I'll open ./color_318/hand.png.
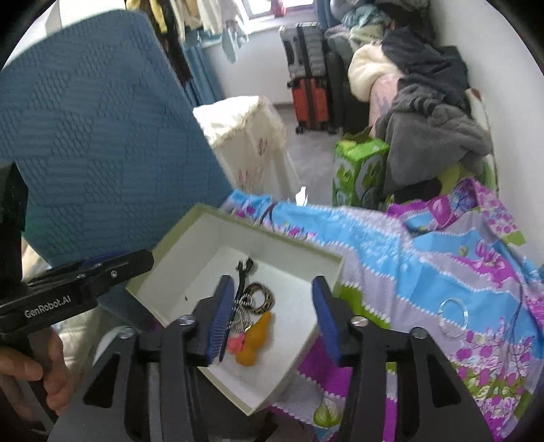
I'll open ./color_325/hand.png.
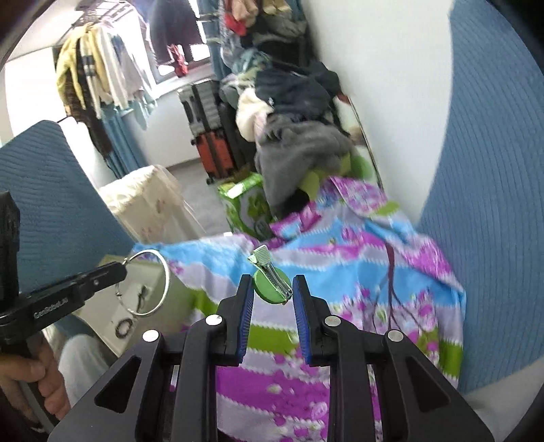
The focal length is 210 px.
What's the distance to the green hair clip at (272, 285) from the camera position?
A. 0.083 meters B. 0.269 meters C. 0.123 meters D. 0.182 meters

C

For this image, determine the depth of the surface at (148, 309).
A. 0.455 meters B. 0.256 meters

B

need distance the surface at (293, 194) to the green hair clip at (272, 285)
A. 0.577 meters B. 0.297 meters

A

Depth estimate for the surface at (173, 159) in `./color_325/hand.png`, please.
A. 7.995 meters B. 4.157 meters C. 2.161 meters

C

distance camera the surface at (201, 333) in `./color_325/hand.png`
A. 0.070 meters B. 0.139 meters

A

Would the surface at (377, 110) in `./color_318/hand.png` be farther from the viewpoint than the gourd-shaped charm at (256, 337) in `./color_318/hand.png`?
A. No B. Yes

B

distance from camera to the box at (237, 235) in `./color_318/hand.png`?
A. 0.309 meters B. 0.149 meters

A

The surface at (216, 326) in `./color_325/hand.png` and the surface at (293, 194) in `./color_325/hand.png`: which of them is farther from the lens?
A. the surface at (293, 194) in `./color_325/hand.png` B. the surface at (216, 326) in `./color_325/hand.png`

A

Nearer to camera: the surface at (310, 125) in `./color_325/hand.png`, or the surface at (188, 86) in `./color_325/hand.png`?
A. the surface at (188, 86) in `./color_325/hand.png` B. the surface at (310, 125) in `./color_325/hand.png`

B

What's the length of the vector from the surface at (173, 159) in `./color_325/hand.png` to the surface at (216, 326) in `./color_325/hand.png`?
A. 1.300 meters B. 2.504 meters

B

